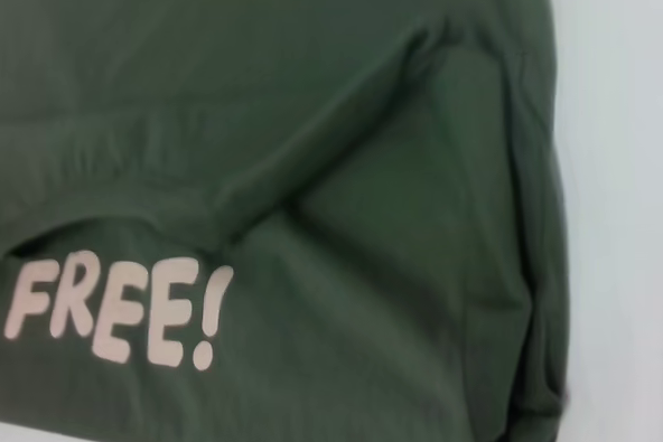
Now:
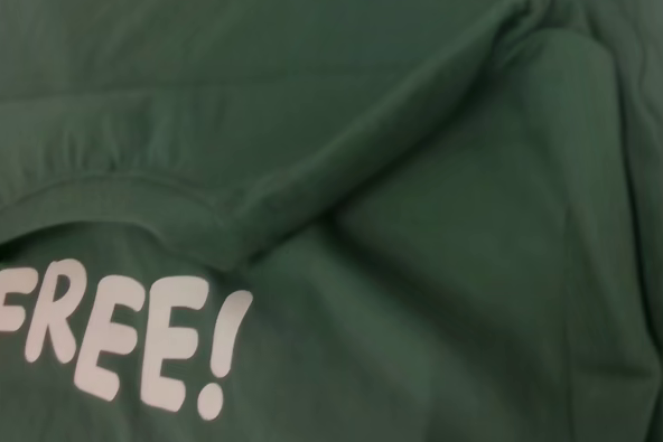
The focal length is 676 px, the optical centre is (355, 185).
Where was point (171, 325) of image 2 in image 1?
[170, 298]
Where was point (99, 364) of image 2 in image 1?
[112, 334]
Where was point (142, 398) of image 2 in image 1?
[149, 359]
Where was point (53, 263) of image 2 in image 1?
[71, 254]
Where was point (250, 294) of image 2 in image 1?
[231, 269]
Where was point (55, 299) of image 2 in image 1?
[74, 284]
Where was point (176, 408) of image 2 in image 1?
[176, 364]
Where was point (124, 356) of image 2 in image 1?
[133, 326]
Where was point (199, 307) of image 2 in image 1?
[192, 282]
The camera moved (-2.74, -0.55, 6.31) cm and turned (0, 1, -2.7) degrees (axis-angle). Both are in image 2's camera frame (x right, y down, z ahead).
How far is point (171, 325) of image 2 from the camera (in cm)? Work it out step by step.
Match in image 1: (170, 298)
Lens distortion: small
Without the rotation = (170, 298) rotated by (0, -1, 2.7) degrees = (152, 289)
Disparity in y = 289 − 325 = -36 px
Pixels from centre = 289 − 185 = 104 px
Depth = (focal length × move down − pixels from centre × move ahead) / disparity = (676 × (-0.55) − 104 × 6.31) / (-36) = (-371.8 − 656.24) / (-36) = -1028.04 / (-36) = 28.6 cm
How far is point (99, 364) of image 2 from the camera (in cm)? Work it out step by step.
Match in image 1: (112, 334)
Lens distortion: small
Without the rotation = (112, 334) rotated by (0, -1, 2.7) degrees = (92, 323)
Disparity in y = 323 − 364 = -41 px
Pixels from centre = 323 − 185 = 138 px
Depth = (focal length × move down − pixels from centre × move ahead) / disparity = (676 × (-0.55) − 138 × 6.31) / (-41) = (-371.8 − 870.78) / (-41) = -1242.58 / (-41) = 30.3 cm
